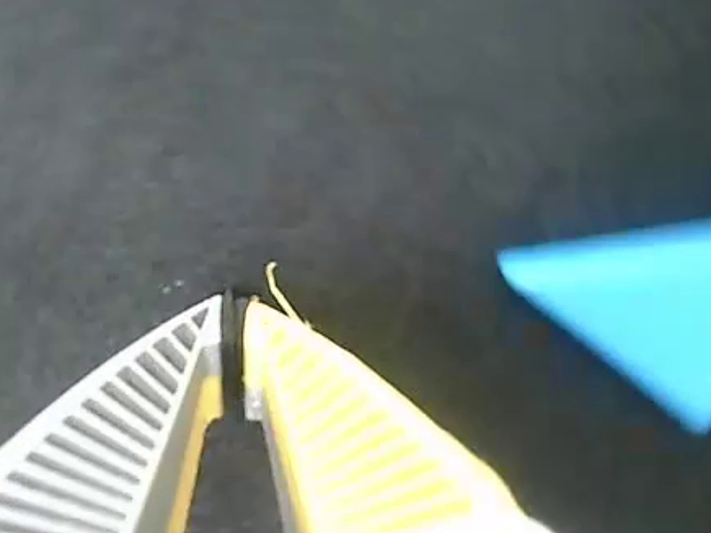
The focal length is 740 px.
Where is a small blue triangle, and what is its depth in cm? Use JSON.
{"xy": [697, 307], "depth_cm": 10.7}
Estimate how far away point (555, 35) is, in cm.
10.6
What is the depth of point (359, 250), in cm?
11.8
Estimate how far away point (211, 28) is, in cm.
11.2
